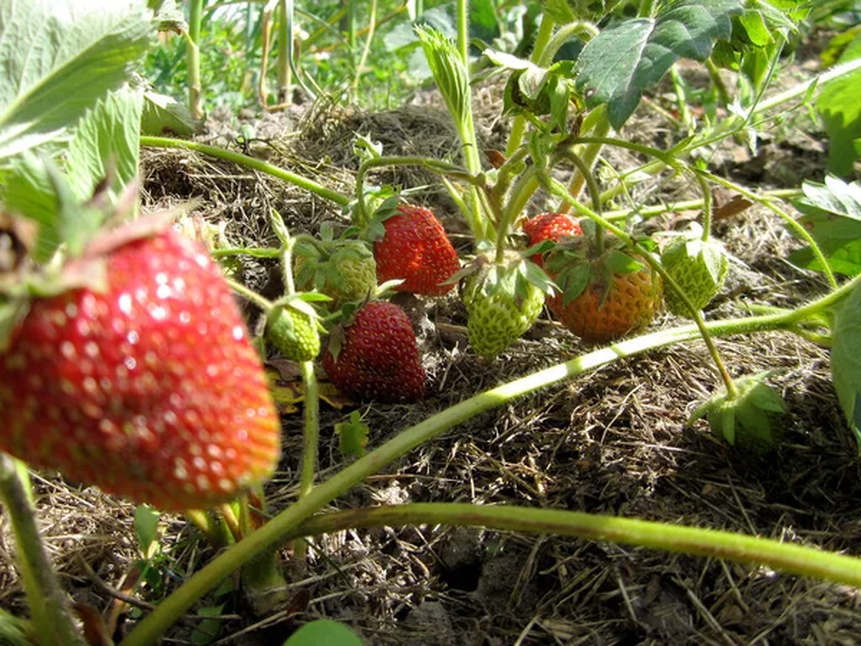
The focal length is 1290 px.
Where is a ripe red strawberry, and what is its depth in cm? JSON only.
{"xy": [378, 356], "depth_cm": 31.3}
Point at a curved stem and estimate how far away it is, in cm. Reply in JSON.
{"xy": [656, 269], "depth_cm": 29.7}
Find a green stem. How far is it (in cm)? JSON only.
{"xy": [722, 183], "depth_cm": 31.5}
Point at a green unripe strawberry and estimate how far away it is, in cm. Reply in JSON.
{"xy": [501, 306], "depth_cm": 30.1}
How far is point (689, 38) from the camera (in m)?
0.285
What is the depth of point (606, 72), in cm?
28.4
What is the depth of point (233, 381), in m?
0.217
